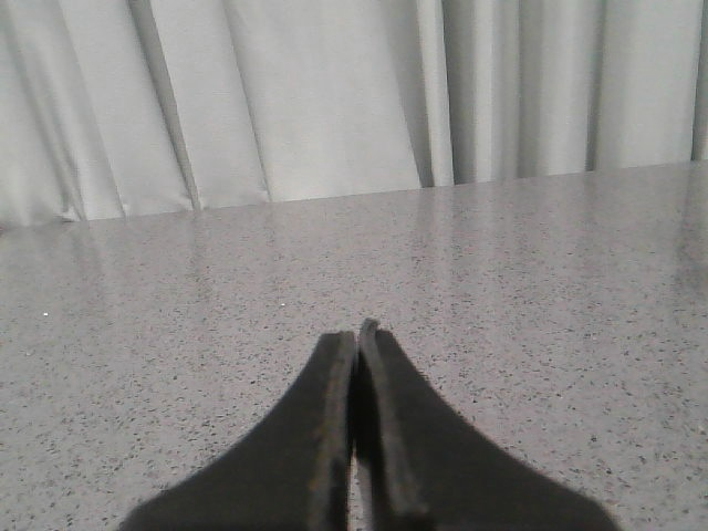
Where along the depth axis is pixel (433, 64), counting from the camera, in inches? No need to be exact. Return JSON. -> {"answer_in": 26}
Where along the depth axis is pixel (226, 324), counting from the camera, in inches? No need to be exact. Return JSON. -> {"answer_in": 15}
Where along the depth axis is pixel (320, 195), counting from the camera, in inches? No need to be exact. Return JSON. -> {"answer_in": 27}
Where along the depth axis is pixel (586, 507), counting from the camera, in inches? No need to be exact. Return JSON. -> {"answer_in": 2}
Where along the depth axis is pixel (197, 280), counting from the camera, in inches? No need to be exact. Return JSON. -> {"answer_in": 18}
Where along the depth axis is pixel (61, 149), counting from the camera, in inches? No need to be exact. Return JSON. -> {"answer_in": 26}
